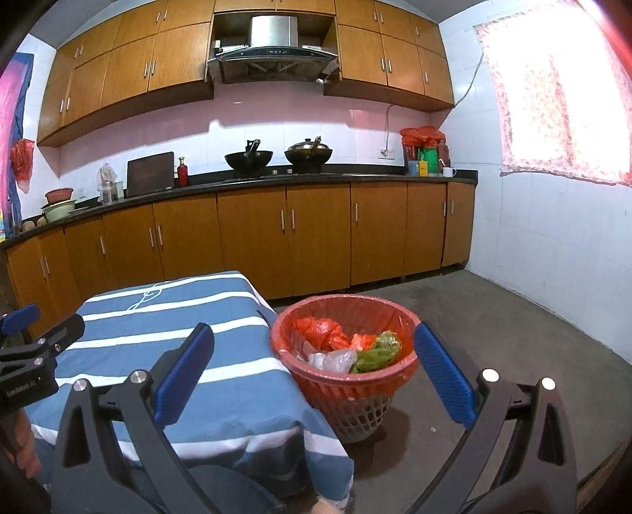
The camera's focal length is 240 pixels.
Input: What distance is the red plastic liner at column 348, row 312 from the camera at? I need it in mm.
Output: About 551 mm.
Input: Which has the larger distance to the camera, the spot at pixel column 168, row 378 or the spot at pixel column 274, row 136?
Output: The spot at pixel column 274, row 136.
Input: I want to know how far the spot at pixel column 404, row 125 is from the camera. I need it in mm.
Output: About 1891 mm.
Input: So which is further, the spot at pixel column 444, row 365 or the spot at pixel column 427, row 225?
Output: The spot at pixel column 427, row 225.
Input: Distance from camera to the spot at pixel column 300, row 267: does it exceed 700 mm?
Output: Yes.
